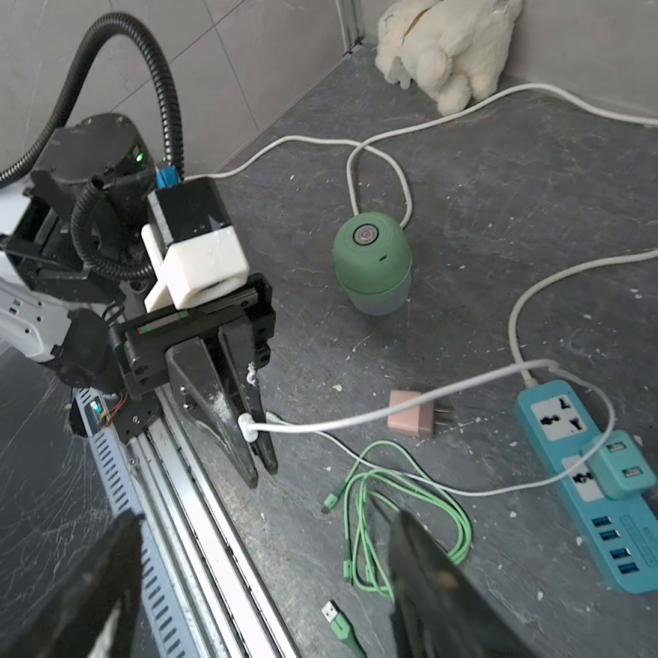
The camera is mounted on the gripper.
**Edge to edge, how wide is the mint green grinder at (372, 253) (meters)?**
Approx. 0.085 meters

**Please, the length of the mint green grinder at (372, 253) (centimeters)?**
Approx. 12.0 centimeters

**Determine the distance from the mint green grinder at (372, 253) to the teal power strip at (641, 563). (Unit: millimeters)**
Approx. 322 millimeters

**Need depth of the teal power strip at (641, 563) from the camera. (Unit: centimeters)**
Approx. 31.2 centimeters

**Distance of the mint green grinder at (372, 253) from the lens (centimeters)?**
Approx. 44.1 centimeters

